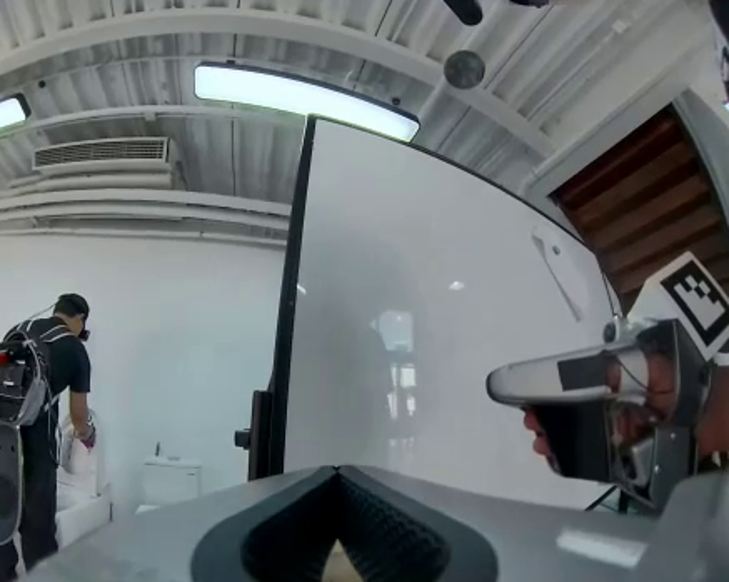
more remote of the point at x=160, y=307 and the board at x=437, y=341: the point at x=160, y=307
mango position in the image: not in view
